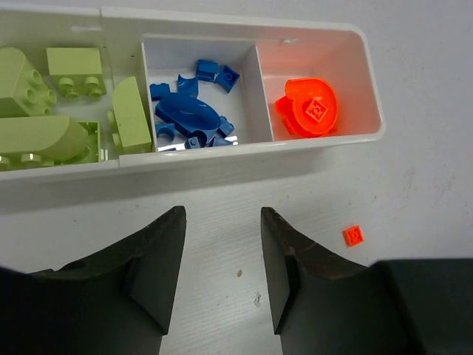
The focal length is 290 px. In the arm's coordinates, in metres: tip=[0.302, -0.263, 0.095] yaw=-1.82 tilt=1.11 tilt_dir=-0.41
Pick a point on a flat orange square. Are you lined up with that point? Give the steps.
Flat orange square: at (354, 236)
Spot straight below the gripper: (196, 222)
Gap right in the picture ≈ 0.153 m
Gap up in the picture ≈ -0.012 m
Picture right, in the arm's axes = (cos(yaw), sin(yaw)) = (cos(-1.82), sin(-1.82)) = (-0.247, -0.969)
Picture up, in the arm's axes = (-sin(yaw), cos(yaw)) = (0.969, -0.247)
Move = gap right × picture right + gap up × picture up = 0.153 × (-0.247, -0.969) + (-0.012) × (0.969, -0.247) = (-0.049, -0.145) m
Target = tip + move = (0.302, -0.263) + (-0.049, -0.145) = (0.253, -0.408) m
Length of the move = √((-0.049)² + (-0.145)²) = 0.153 m
Lined up (within 0.02 m)? 0.153 ≥ 0.02, so no
